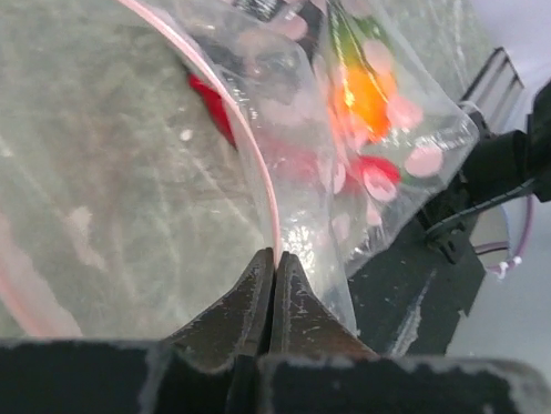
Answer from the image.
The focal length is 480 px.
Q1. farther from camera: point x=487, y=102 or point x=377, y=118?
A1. point x=487, y=102

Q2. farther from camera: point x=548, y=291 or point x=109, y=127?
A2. point x=548, y=291

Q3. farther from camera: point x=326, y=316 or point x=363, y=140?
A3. point x=363, y=140

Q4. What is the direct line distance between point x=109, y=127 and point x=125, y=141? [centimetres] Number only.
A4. 1.1

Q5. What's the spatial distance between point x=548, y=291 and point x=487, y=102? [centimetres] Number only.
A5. 23.8

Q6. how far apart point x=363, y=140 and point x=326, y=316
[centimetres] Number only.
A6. 24.9

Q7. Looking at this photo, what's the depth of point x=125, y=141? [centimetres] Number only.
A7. 25.0

